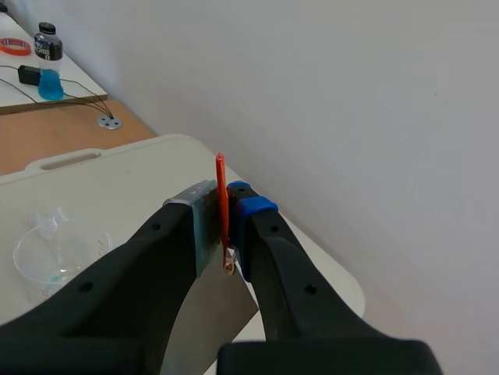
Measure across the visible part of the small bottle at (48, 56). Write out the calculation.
Real span ≈ 22.2 cm
Endpoints: (48, 22), (49, 99)
Span in the image = √((49 − 48)² + (99 − 22)²) = 77 px
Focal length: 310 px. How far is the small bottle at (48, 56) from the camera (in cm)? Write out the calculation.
Distance = focal length × real span ÷ span in the image = 310 × 22.2 ÷ 77 = 89.4 cm
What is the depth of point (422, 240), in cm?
61.4
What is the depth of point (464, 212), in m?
0.551
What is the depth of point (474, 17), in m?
0.454
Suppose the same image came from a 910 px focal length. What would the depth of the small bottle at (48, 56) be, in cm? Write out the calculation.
Distance = focal length × real span ÷ span in the image = 910 × 22.2 ÷ 77 = 262.4 cm
